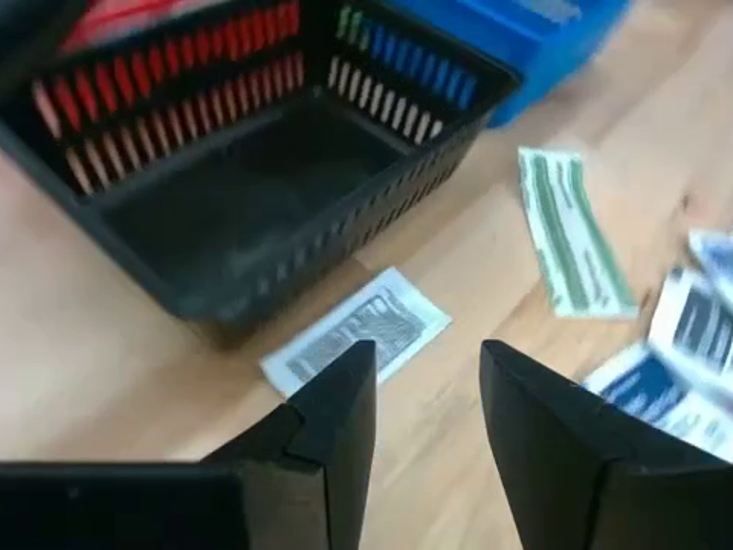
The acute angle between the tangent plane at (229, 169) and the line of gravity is 89°.
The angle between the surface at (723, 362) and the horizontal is 1°.
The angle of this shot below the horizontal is 53°.
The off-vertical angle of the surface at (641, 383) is 90°.
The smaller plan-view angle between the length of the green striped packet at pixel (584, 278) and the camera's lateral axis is 88°.
